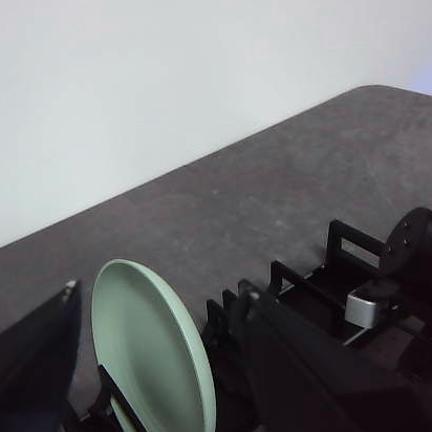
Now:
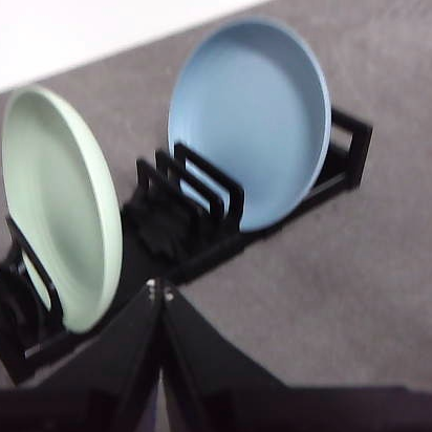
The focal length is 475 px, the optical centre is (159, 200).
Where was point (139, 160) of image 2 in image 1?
[209, 300]
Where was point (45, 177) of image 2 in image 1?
[130, 327]
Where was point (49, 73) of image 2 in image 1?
[107, 198]
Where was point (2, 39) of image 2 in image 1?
[67, 174]
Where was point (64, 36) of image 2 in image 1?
[119, 165]
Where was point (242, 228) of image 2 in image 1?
hidden
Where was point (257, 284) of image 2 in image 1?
hidden
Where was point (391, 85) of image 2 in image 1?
[428, 202]
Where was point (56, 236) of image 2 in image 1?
[141, 380]
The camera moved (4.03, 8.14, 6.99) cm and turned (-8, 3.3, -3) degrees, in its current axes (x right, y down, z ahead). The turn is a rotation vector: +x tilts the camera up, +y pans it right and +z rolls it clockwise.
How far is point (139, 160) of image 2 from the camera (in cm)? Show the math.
Match in image 1: (209, 300)
Lens distortion: small
Corrected for the turn = (209, 300) rotated by (8, -3.3, 3) degrees = (177, 234)
Parallax in y = 234 - 160 = 74 px
Pixels from centre = 234 - 200 = 34 px
Depth = (focal length · move down - pixels from centre · move ahead) / parallax = (475 · 8.14 - 34 · 6.99) / 74 = (3866.5 - 237.66) / 74 = 3628.84 / 74 = 49.0 cm
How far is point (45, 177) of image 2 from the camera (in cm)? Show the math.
Match in image 1: (130, 327)
Lens distortion: small
Corrected for the turn = (130, 327) rotated by (8, -3.3, 3) degrees = (99, 256)
Parallax in y = 256 - 177 = 79 px
Pixels from centre = 256 - 200 = 56 px
Depth = (focal length · move down - pixels from centre · move ahead) / parallax = (475 · 8.14 - 56 · 6.99) / 79 = (3866.5 - 391.44) / 79 = 3475.06 / 79 = 44.0 cm
